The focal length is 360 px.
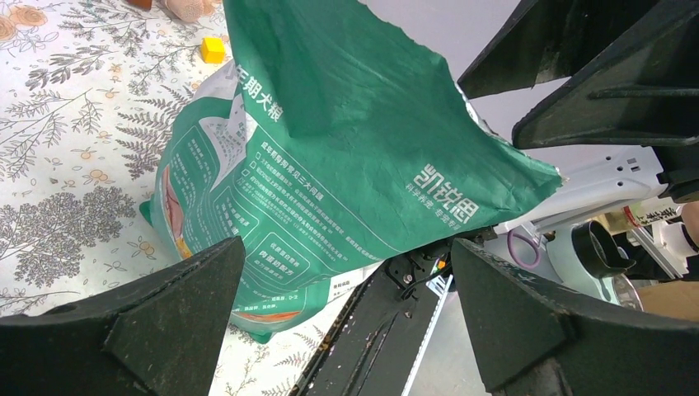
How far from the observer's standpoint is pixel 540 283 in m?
0.096

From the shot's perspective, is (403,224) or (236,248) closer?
(236,248)

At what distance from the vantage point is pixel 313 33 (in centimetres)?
15.2

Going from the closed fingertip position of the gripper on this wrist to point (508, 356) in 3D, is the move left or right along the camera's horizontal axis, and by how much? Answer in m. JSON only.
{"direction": "right", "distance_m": 0.046}

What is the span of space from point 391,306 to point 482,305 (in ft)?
1.398

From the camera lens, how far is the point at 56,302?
32.8 centimetres

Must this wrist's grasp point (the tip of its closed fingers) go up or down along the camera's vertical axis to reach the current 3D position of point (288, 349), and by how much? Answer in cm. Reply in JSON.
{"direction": "down", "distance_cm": 15.8}

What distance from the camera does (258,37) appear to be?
0.547 feet

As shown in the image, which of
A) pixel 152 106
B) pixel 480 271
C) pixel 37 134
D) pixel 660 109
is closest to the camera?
pixel 480 271

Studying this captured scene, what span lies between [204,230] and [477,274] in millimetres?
163

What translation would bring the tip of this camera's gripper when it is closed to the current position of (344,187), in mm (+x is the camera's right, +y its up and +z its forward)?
(-2, 26, 43)

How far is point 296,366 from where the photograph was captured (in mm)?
420

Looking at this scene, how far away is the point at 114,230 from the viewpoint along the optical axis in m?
0.376

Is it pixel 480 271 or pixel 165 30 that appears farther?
pixel 165 30

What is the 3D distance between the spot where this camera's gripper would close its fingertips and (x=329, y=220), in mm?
51

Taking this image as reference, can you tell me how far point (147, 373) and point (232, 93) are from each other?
181 mm

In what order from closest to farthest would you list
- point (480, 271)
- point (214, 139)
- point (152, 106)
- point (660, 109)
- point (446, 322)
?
point (480, 271) → point (660, 109) → point (214, 139) → point (152, 106) → point (446, 322)

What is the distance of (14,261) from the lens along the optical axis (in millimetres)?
324

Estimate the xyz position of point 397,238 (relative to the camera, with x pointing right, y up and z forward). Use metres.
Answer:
(0.026, -0.020, 0.197)

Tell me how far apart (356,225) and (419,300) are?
400 mm

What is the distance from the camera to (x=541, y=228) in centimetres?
78.6

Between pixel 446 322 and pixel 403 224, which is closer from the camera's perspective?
pixel 403 224

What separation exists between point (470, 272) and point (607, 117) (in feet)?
0.337

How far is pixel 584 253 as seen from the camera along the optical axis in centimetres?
76.7

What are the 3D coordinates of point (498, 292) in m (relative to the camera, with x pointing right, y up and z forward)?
(0.043, -0.027, 0.103)

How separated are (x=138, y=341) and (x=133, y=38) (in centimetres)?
53.6

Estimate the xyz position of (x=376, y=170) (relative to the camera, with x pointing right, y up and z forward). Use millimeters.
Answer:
(13, 17, 189)
